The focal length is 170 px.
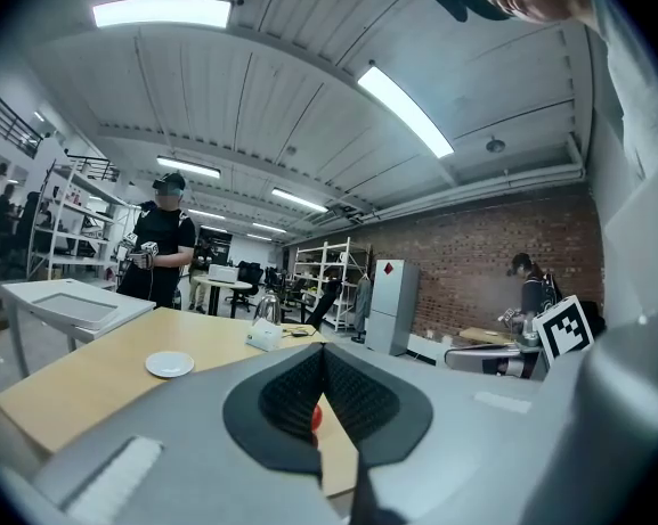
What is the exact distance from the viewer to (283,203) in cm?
431.5

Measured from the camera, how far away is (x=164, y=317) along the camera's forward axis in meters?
0.650

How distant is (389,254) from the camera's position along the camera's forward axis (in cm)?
335.6

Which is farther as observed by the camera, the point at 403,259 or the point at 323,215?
the point at 323,215

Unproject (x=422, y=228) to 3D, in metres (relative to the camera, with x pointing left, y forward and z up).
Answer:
(-1.668, 2.844, 0.605)

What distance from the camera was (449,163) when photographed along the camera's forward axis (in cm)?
194.5

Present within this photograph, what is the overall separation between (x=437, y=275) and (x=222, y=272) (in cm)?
339.1

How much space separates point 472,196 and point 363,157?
5.529 ft

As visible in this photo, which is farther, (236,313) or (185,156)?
(236,313)

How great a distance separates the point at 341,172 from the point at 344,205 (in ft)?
4.252

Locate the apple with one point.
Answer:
(315,418)

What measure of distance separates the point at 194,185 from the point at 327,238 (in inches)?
156.61

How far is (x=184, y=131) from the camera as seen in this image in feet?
5.491

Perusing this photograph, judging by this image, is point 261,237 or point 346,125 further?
point 261,237

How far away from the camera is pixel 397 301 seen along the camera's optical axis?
2.398 m

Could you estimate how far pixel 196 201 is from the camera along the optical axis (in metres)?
4.179

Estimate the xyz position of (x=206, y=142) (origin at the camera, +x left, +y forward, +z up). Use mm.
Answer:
(1895, 1997, 1896)

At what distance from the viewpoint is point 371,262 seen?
145.30 inches
